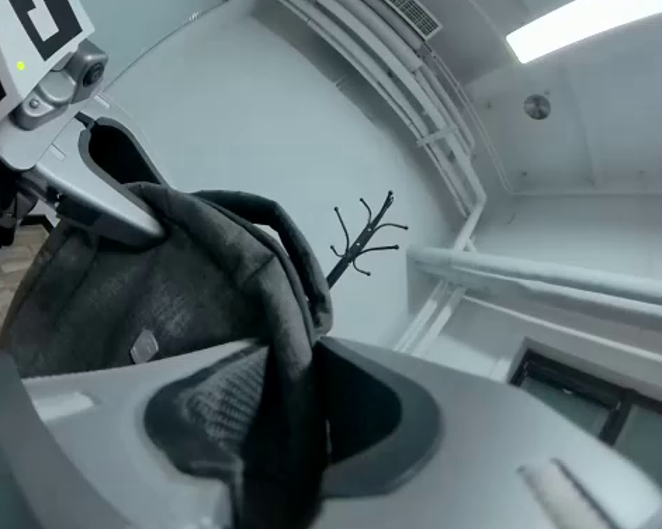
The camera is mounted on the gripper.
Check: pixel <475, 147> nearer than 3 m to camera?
yes
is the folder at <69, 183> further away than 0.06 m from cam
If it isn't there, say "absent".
absent
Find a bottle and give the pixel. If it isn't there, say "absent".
absent
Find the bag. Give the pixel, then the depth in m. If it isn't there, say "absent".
<158, 284>, 0.12 m
